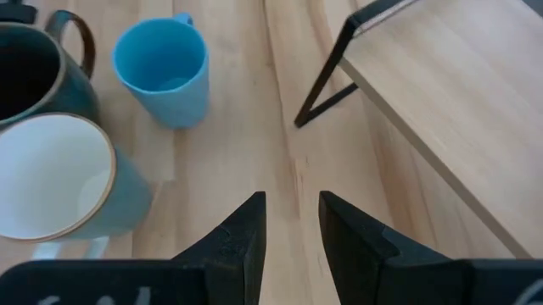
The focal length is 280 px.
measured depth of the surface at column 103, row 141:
8.0 in.
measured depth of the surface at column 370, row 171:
13.8 in.
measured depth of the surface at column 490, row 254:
13.1 in.
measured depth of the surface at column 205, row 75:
10.8 in.
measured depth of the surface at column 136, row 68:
11.5 in.
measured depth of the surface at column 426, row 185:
13.9 in.
